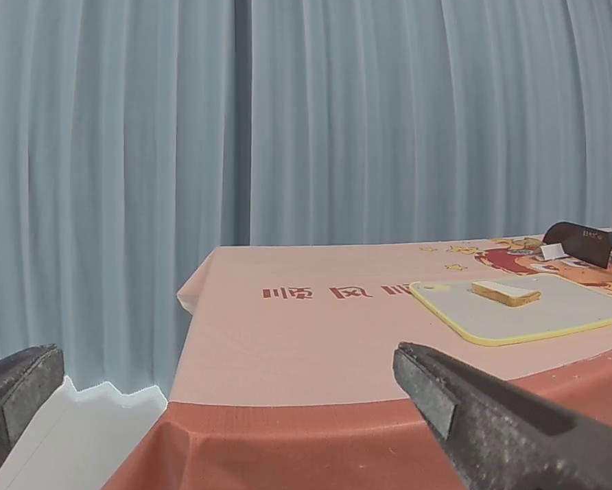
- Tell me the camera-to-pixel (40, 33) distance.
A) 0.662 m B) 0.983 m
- B
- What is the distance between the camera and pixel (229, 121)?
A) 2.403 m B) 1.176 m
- B
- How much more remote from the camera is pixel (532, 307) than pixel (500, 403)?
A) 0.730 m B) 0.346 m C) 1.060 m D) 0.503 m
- B
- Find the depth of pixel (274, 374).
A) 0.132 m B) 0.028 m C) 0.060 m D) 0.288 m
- D
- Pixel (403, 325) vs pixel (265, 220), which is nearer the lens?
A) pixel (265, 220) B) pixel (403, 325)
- B
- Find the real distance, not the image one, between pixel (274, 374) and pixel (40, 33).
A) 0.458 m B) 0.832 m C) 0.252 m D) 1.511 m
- D
